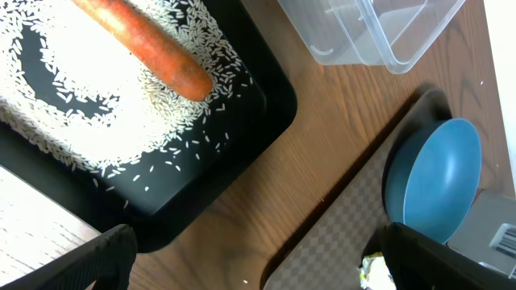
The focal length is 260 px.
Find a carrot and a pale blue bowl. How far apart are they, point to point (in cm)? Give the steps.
Carrot: pixel (137, 32), depth ≈ 18.0 cm
Pale blue bowl: pixel (434, 171), depth ≈ 42.9 cm
Difference across the image ≈ 39.2 cm
Depth difference = 42.9 - 18.0 = 24.9 cm
Total distance = √(difference across the image² + depth difference²) = √(39.2² + 24.9²) = 46.4 cm
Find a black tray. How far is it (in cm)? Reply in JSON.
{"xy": [162, 210], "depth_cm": 23.2}
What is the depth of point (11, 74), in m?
0.171
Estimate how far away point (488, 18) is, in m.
0.445
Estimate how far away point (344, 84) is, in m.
0.313
